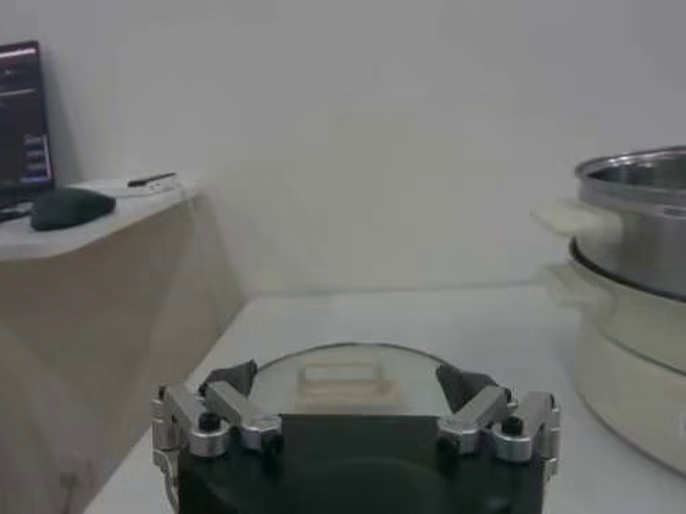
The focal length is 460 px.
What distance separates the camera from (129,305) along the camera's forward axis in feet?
2.840

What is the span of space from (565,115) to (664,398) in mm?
456

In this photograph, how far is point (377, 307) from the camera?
0.704 metres

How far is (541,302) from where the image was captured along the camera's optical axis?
662 millimetres

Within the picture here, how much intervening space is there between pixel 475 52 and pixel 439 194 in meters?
0.208

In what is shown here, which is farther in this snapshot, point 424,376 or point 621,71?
point 621,71

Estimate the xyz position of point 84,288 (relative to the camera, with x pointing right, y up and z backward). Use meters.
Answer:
(-0.501, -0.061, -0.871)

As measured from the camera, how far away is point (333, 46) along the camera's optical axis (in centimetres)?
68.4

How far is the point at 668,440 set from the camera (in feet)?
1.116

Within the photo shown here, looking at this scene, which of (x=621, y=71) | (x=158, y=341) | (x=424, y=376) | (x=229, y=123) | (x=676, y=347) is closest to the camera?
(x=676, y=347)

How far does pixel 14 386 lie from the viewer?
0.965 meters

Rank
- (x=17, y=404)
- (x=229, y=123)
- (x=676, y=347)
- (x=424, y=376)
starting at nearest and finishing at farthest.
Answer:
1. (x=676, y=347)
2. (x=424, y=376)
3. (x=229, y=123)
4. (x=17, y=404)

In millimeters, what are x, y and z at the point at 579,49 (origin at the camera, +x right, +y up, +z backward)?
(324, 285, -636)

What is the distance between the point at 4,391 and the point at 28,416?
0.246 ft

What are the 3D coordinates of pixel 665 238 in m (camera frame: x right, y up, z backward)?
(0.210, 0.012, -0.302)

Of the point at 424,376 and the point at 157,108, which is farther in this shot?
the point at 157,108

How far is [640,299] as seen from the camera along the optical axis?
32.7cm

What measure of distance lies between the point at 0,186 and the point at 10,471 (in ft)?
2.317

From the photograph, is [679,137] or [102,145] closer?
[679,137]

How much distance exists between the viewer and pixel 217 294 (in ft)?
2.721

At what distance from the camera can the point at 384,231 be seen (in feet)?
2.456

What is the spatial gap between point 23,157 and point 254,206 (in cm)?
41.2

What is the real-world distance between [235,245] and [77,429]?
0.584 m
